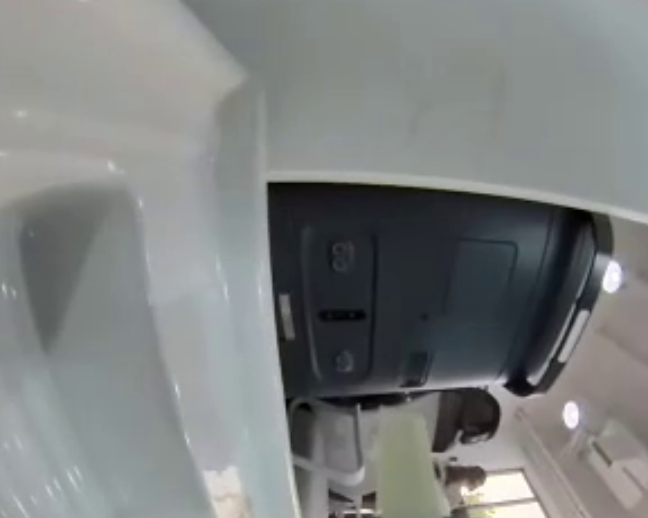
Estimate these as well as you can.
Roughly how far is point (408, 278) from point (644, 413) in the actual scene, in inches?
224.3

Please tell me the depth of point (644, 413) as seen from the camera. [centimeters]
328.6

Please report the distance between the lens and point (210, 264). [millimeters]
212

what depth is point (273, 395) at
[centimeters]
25.5

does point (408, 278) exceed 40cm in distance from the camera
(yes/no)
Yes

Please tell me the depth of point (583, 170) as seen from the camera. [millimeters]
232

